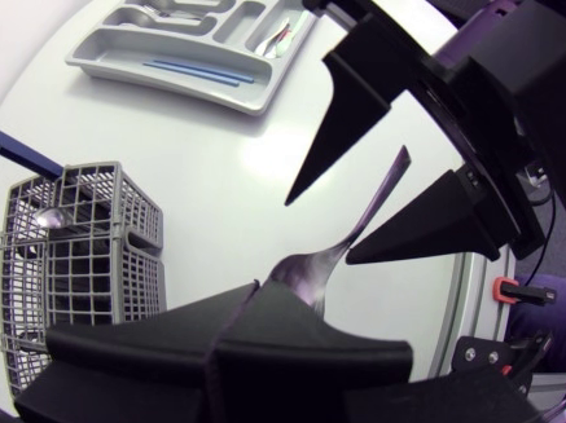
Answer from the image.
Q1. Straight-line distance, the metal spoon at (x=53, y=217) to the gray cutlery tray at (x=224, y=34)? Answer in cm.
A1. 35.6

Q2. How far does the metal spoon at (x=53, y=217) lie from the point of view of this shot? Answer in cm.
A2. 18.5

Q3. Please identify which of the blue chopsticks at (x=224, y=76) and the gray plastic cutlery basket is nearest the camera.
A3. gray plastic cutlery basket

